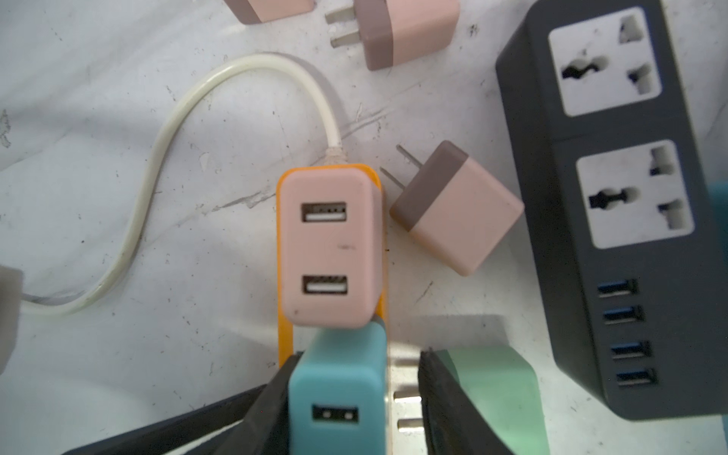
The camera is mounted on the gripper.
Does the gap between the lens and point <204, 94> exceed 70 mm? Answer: Yes.
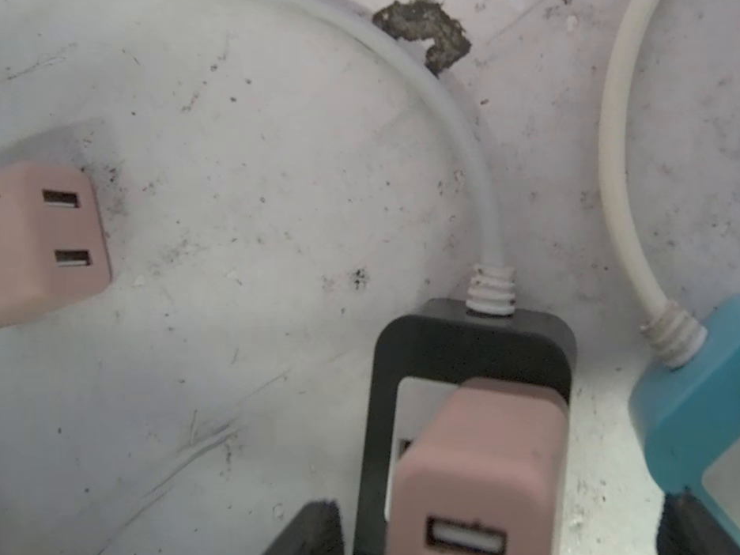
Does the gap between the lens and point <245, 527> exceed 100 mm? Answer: Yes.
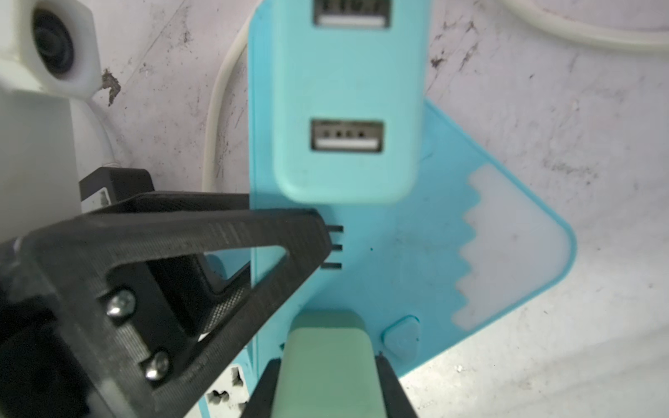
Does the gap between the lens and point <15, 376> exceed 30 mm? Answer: Yes.
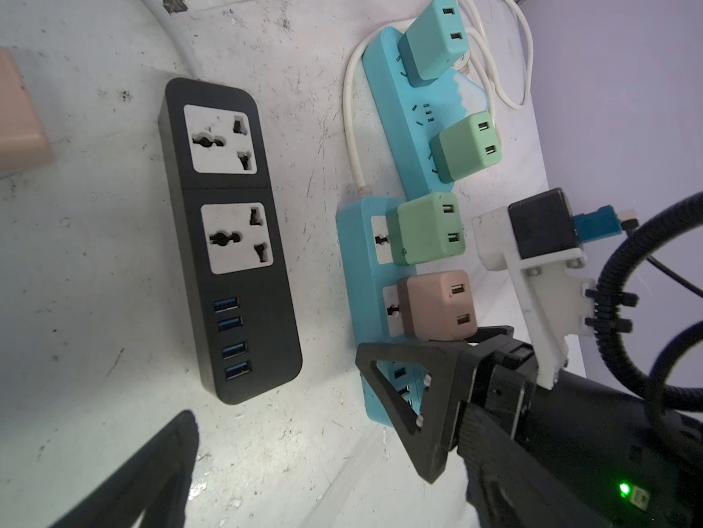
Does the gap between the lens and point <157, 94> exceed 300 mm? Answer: No.
